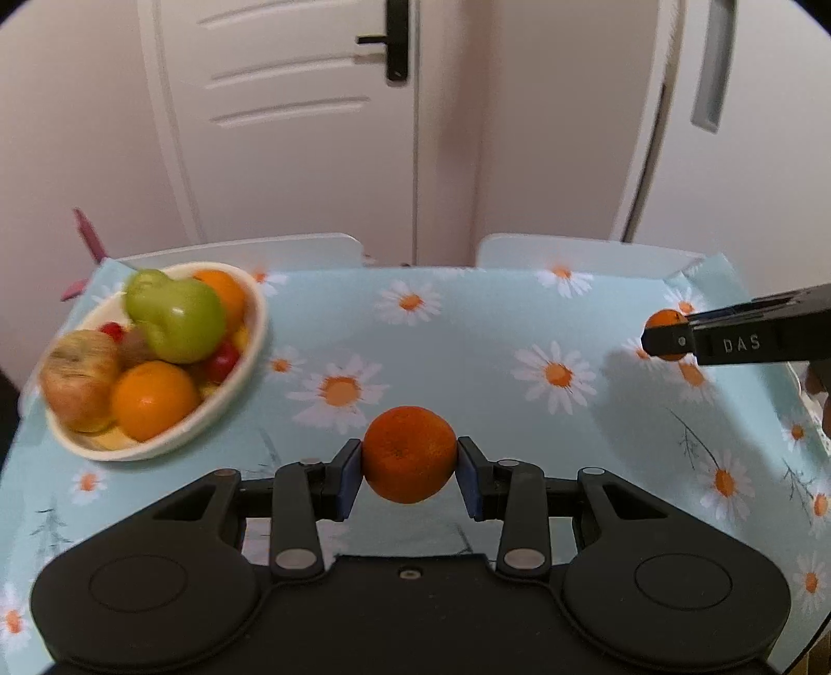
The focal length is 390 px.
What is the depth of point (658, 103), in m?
0.282
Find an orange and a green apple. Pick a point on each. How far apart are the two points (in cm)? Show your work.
Orange: at (408, 455), depth ≈ 13.0 cm
Green apple: at (180, 315), depth ≈ 19.5 cm
Gap across the image ≈ 14.5 cm
Depth gap = 19.5 − 13.0 = 6.5 cm
Total distance = √(gap across the image² + depth gap²) = √(14.5² + 6.5²) = 15.9 cm
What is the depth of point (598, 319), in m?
0.312
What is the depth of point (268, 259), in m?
0.335
